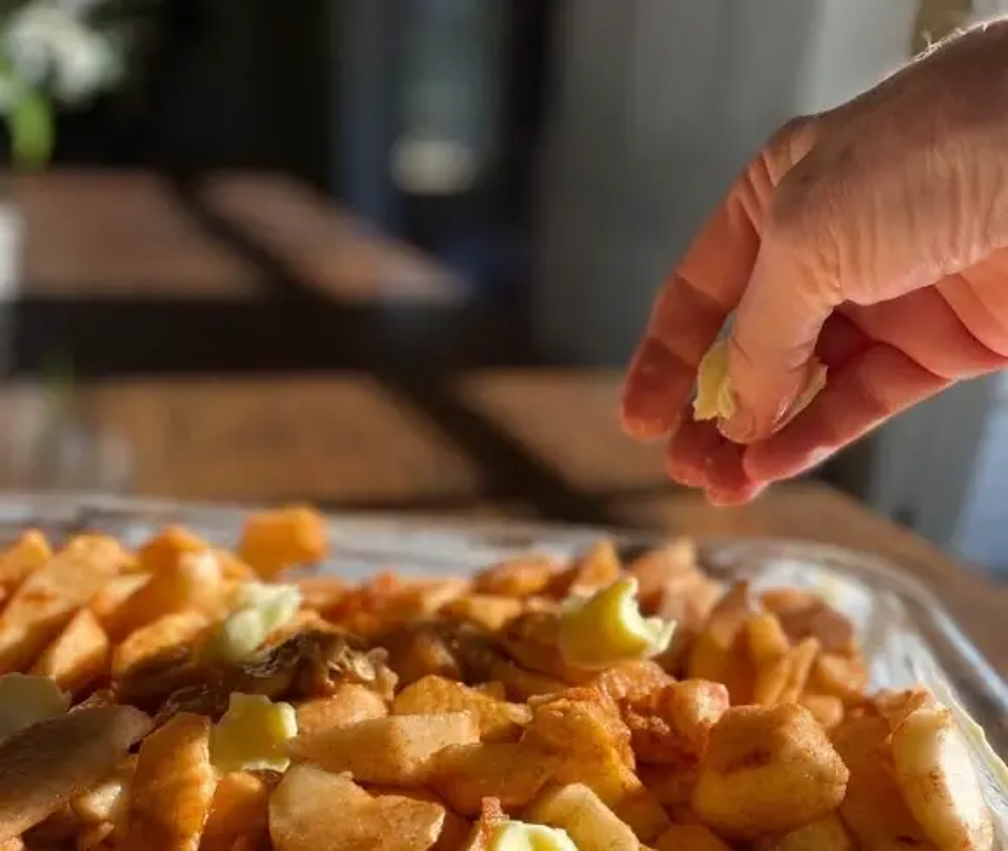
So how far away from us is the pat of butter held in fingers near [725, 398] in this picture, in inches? 18.8 in, roughly.
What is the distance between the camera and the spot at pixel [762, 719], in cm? The camera is 44.3 cm from the spot at pixel [762, 719].
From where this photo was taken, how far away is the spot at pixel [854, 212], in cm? Maybe 42.8 cm.
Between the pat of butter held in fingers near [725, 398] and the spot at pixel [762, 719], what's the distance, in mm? My estimate is 78 mm.
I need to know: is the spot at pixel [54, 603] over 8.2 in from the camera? yes
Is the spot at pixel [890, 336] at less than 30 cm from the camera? no
